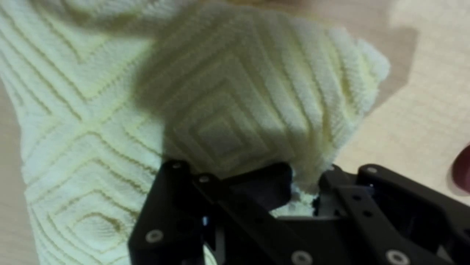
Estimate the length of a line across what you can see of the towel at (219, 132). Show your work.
True size ≈ 16.8 cm
Edges: (21, 132), (353, 132)
Size in pixels = 353 - 21 = 332 px
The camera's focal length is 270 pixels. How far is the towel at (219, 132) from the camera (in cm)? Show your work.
Depth = focal length · true size / size in pixels = 270 · 16.8 / 332 = 13.7 cm
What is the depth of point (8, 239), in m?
0.181
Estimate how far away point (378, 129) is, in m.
0.176
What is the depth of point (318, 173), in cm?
13.5
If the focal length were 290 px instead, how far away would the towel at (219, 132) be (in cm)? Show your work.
Depth = focal length · true size / size in pixels = 290 · 16.8 / 332 = 14.7 cm
